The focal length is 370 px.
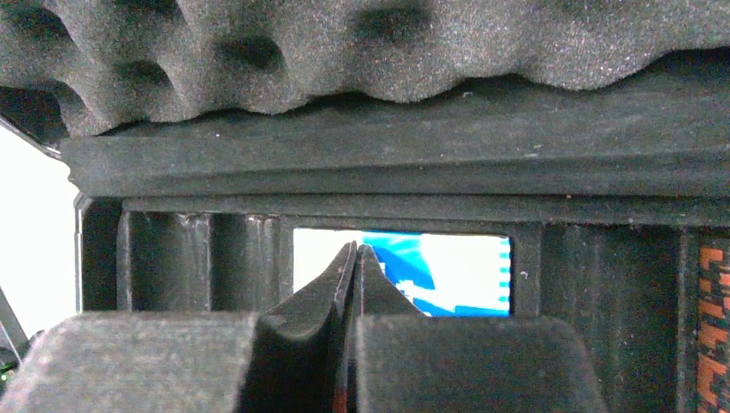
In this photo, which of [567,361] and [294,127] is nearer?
[567,361]

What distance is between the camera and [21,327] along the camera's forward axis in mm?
287

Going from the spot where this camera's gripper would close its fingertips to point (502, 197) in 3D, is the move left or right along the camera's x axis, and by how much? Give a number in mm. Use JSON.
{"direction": "right", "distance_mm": 48}

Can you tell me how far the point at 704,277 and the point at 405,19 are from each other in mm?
118

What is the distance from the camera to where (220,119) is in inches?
5.95

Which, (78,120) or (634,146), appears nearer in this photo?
(634,146)

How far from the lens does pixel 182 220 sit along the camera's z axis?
209 millimetres

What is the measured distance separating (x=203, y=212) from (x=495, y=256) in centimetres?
13.2

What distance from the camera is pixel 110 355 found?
0.031 meters

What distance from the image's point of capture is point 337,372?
65 mm

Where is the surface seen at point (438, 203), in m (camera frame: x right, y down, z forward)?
(0.023, 0.000, 0.130)

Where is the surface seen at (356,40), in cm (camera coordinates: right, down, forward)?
(-0.4, -4.9, 11.0)

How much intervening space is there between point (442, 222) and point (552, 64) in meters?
0.066

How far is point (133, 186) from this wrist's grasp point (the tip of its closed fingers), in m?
0.101

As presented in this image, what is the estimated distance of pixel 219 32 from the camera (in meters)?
0.113

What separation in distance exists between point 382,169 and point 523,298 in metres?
0.072

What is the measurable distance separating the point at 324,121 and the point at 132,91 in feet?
0.270

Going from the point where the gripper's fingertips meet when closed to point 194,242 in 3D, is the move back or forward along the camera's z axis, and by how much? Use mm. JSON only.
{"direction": "forward", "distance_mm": 57}

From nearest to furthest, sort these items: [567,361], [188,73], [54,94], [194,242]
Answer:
[567,361], [188,73], [54,94], [194,242]

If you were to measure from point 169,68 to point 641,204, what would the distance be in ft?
0.525

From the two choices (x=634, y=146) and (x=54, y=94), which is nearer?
(x=634, y=146)

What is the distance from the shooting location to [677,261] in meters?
0.119

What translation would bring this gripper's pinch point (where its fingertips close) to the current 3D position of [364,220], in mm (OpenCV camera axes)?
(3, -12, 4)

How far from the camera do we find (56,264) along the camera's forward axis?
0.271 m

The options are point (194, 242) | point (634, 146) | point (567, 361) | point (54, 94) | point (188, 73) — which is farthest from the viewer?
point (194, 242)

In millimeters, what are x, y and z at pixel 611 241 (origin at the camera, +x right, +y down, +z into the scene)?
(89, 14, 137)

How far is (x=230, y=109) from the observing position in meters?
0.150
